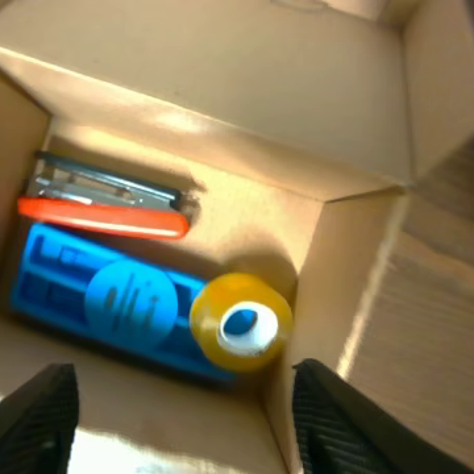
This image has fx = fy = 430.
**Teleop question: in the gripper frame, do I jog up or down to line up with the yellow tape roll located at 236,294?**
down

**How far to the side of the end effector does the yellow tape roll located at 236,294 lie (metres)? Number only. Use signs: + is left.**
-0.029

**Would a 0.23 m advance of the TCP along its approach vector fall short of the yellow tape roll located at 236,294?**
no

